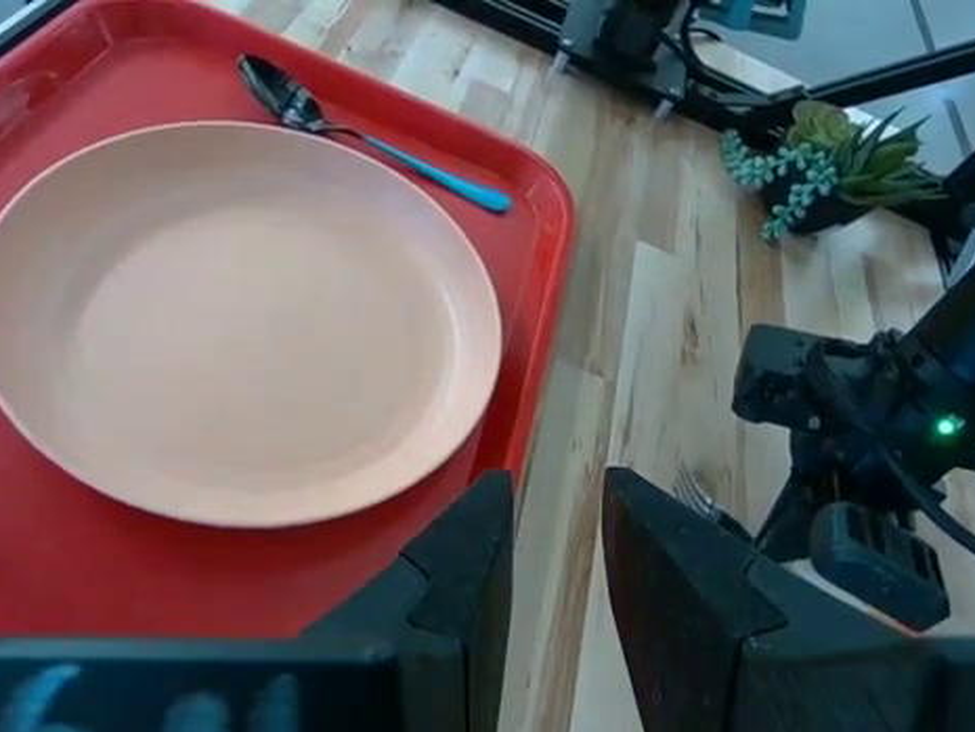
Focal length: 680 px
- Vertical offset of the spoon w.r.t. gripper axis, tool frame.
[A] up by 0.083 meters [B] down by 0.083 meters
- [A] up by 0.083 meters
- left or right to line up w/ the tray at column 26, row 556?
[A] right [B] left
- [B] left
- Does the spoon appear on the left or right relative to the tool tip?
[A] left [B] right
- [A] left
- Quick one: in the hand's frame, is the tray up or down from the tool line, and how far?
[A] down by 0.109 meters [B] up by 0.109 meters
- [A] down by 0.109 meters
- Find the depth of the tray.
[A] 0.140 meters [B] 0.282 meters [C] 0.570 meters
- [B] 0.282 meters
